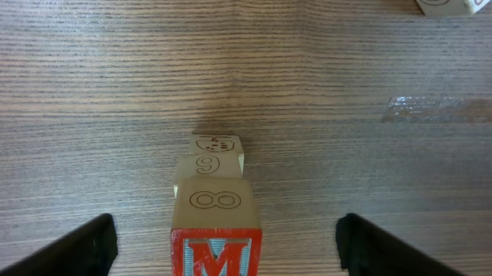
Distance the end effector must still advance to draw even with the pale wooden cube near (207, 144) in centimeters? about 6.6 centimetres
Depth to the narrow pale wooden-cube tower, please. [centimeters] about 8.8 centimetres
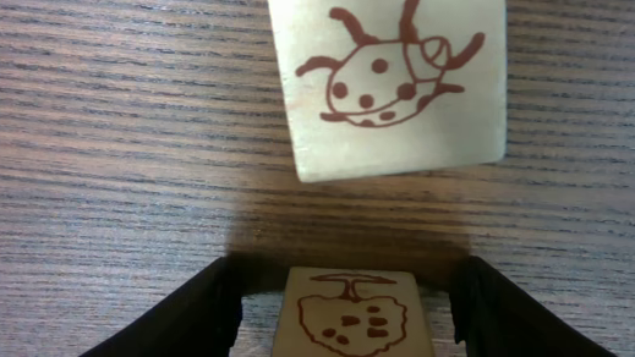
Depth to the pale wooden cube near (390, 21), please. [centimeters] about 5.1 centimetres
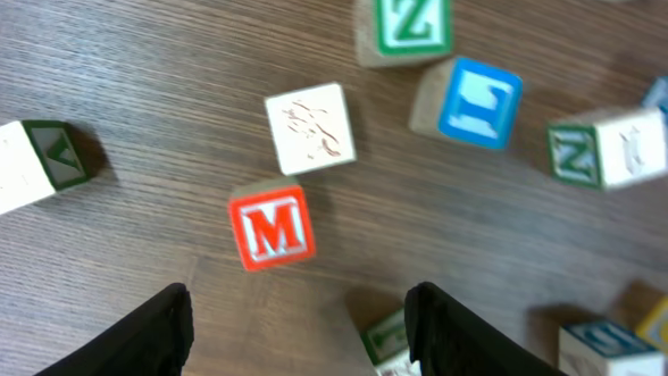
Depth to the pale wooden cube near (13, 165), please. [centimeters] about 13.8 centimetres
